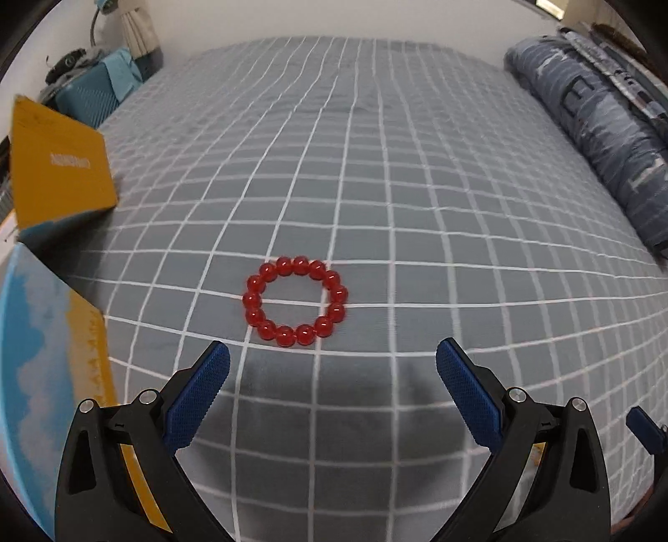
Operator: How far from the camera would you say point 167,88 is in mm?
Robot: From the lens, point 167,88 is about 522 mm away.
Operator: I want to know how far the grey checked bedsheet seen at 375,187 is from point 464,447. [mm]
Robot: In the real scene, the grey checked bedsheet seen at 375,187 and point 464,447 are separated by 247 mm, point to point.
Operator: i need the depth for the grey checked bedsheet seen at 375,187
[mm]
Robot: The grey checked bedsheet seen at 375,187 lies at roughly 256 mm from the camera.
